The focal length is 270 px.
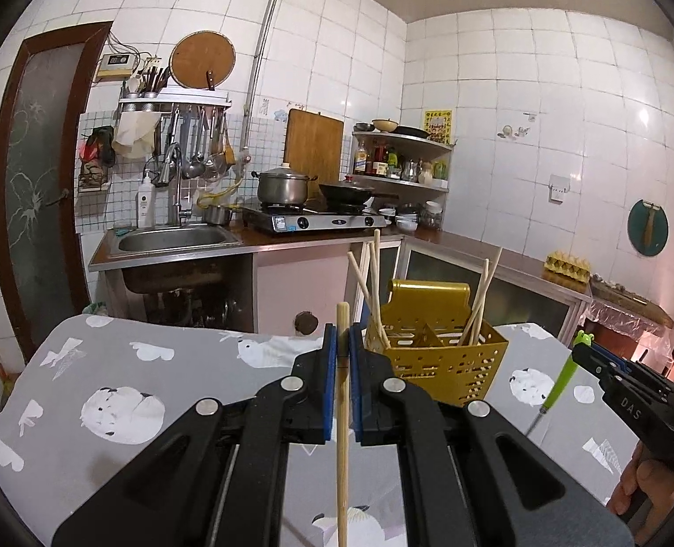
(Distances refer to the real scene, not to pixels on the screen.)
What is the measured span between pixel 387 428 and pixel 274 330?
4.022 ft

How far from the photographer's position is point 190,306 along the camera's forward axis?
1096 mm

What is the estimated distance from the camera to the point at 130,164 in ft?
3.178

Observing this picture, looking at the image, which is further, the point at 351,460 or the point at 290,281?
the point at 290,281

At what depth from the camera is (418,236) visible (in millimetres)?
1552

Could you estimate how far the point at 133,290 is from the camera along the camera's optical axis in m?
0.800

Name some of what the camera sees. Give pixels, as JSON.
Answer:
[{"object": "chopstick", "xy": [342, 425]}]

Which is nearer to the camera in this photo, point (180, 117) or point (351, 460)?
point (351, 460)

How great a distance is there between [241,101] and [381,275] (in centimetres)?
129.4

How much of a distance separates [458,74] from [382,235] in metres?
1.520

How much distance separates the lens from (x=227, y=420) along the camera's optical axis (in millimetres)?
63

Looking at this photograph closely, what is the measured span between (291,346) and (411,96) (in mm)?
2321

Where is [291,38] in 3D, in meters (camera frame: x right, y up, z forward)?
(-0.296, 1.468, 1.219)

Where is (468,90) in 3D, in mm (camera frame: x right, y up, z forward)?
(990, 1373, 1531)

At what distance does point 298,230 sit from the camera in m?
1.147

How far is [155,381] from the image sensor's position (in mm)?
284

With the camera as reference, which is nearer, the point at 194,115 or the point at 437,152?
the point at 194,115

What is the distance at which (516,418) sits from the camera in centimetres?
28.6
